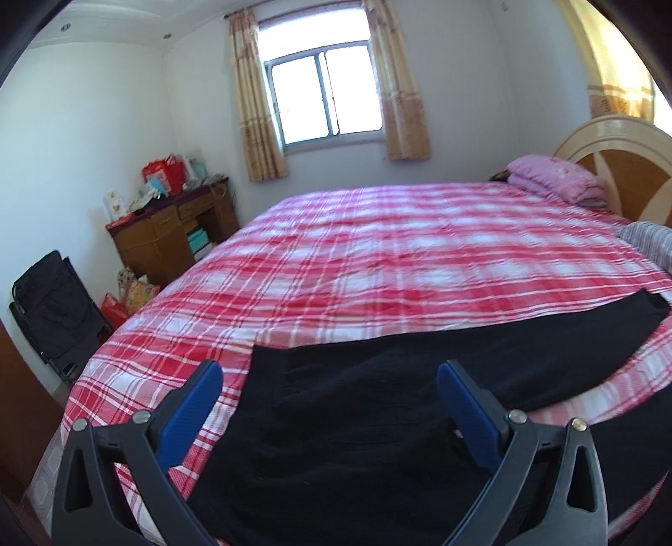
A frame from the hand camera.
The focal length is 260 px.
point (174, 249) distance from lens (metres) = 1.62
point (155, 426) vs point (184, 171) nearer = point (155, 426)
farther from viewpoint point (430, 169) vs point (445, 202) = point (430, 169)
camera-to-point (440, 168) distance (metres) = 2.03
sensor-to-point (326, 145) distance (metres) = 2.13
